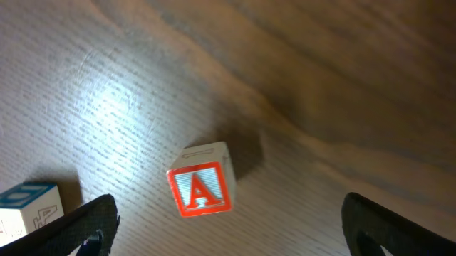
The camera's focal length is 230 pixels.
range to the block at [201, 178] from gripper tips - 0.030 m
